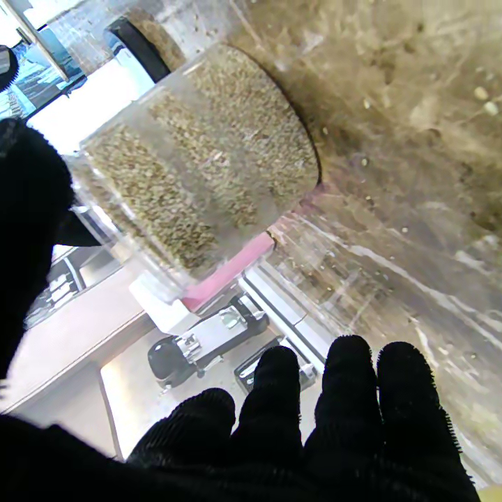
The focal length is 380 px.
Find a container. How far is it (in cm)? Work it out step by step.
Pixel: (196, 166)
Opposite edges: (137, 100), (250, 241)
Size in the image = sqrt((250 - 137)**2 + (241 - 100)**2) = 181 px
True size ~ 7.0 cm
Depth = focal length * true size / size in the image = 380 * 7.0 / 181 = 14.7 cm
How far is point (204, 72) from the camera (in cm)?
14.7
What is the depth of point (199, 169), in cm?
13.9
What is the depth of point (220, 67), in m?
0.15
